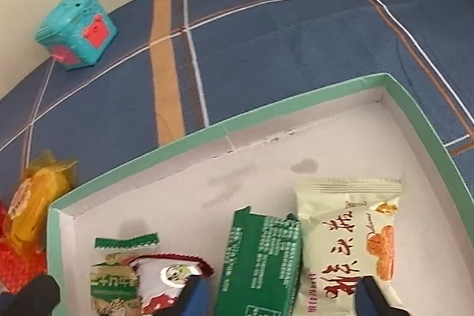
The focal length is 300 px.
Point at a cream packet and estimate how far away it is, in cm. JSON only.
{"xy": [347, 243], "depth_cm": 16.4}
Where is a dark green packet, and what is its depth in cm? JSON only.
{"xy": [261, 277], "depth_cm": 15.8}
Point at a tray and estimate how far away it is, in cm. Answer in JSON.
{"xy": [442, 157], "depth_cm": 16.6}
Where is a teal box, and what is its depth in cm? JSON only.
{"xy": [76, 23], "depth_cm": 25.3}
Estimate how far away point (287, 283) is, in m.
0.154
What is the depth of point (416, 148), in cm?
19.0
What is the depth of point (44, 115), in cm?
29.1
